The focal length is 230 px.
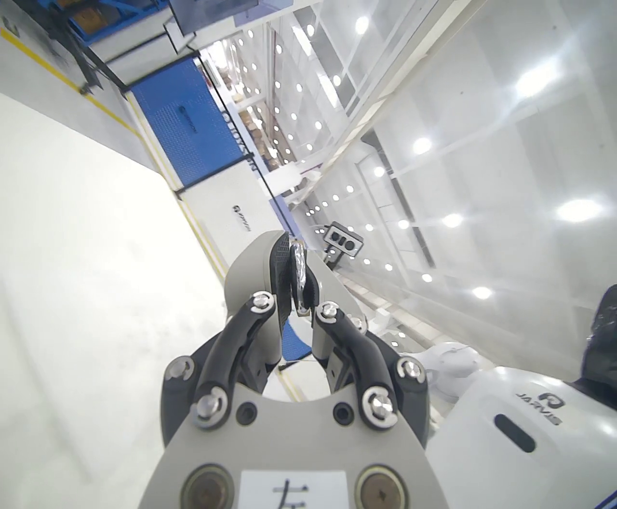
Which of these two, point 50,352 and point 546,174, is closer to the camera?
point 50,352

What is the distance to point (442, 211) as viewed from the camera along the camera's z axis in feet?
15.407

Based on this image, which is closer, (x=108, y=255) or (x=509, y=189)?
(x=108, y=255)

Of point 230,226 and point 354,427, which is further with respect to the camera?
point 230,226

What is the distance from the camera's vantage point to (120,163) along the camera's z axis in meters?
0.491

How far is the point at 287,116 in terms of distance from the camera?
771.2 centimetres

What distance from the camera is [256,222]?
2.570m

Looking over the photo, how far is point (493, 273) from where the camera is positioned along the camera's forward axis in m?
4.316

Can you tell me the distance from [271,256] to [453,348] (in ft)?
2.194

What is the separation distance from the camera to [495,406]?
0.378m

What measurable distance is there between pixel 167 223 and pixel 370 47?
5530mm

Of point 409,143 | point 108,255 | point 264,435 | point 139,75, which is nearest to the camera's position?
point 264,435

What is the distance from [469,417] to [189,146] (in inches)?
117.60

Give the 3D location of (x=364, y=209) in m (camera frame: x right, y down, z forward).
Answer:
(2.063, -1.430, 7.305)

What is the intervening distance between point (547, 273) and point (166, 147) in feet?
18.437

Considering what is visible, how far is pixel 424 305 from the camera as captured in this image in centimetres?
671.3

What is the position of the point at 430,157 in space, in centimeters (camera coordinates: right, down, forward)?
(253.1, -189.2, 436.8)

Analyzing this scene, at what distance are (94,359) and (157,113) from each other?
123.03 inches

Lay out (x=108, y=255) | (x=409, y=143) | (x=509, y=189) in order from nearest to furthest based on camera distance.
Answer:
(x=108, y=255) → (x=509, y=189) → (x=409, y=143)

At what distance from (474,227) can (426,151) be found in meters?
1.727

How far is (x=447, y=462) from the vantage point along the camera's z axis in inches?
14.18

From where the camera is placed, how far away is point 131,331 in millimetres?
302

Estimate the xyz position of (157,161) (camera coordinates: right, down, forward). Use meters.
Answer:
(-1.582, -1.033, 2.486)
